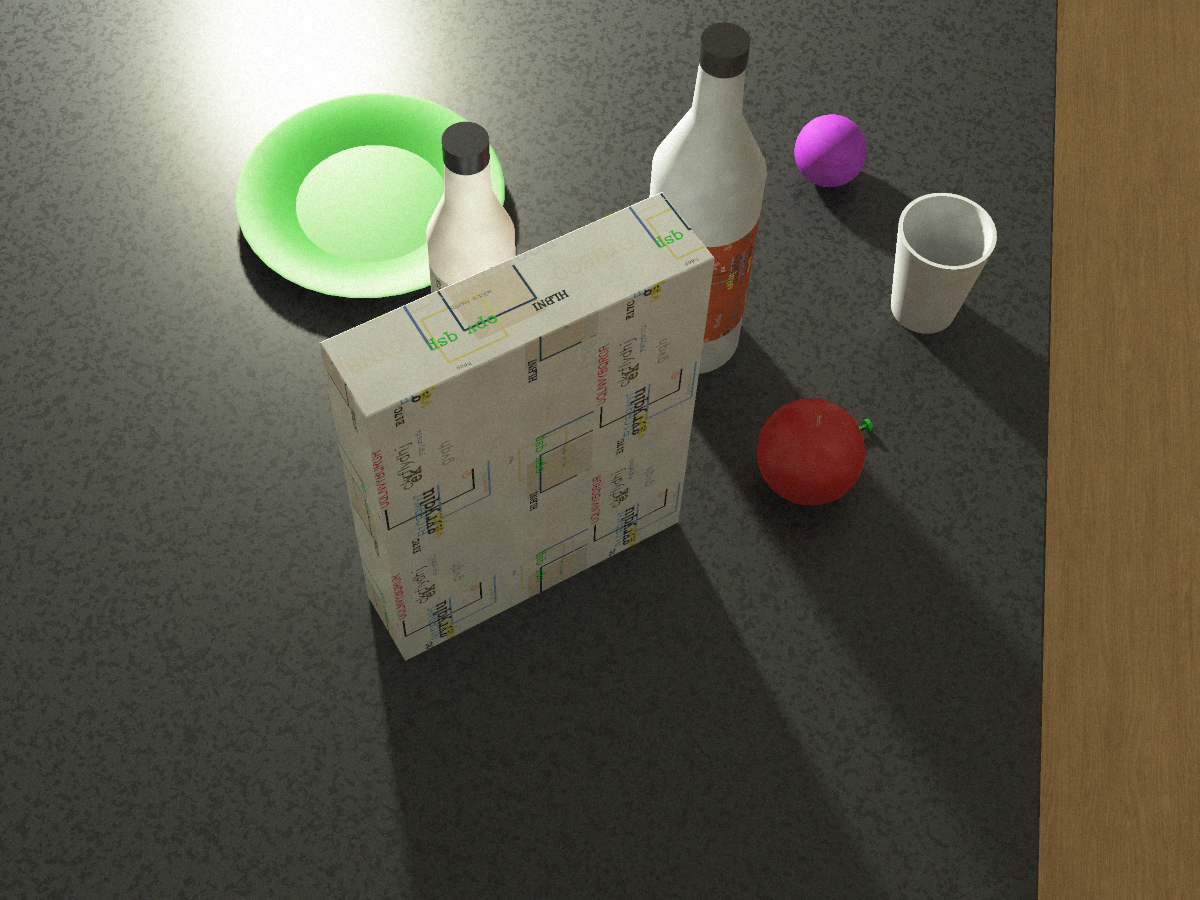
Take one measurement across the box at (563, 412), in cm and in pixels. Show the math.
Actual span ≈ 22.9 cm
Opposite edges: (351, 506), (701, 352)
Span in pixels = √((701 - 351)² + (506 - 352)²) = 382 px
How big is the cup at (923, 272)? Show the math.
Actual span ≈ 10.3 cm
Opposite edges: (897, 319), (966, 198)
Span in pixels = √((966 - 897)² + (319 - 198)²) = 139 px
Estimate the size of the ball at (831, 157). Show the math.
Actual span ≈ 5.5 cm
Opposite edges: (831, 115), (831, 186)
Span in pixels = 186 - 115 = 71 px
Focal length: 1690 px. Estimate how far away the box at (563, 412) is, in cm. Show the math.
Depth = focal length · actual span / span in pixels = 1690 · 22.9 / 382 = 101.3 cm
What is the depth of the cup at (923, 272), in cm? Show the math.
Depth = focal length · actual span / span in pixels = 1690 · 10.3 / 139 = 125.2 cm
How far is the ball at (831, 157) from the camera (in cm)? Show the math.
Depth = focal length · actual span / span in pixels = 1690 · 5.5 / 71 = 130.9 cm
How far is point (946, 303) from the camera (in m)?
1.239
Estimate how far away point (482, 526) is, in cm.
103.2
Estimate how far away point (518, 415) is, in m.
0.951
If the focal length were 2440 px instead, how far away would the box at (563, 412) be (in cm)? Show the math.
Depth = focal length · actual span / span in pixels = 2440 · 22.9 / 382 = 146.3 cm
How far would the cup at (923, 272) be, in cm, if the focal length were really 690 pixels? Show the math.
Depth = focal length · actual span / span in pixels = 690 · 10.3 / 139 = 51.1 cm
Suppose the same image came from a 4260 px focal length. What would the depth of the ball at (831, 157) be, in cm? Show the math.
Depth = focal length · actual span / span in pixels = 4260 · 5.5 / 71 = 330.0 cm
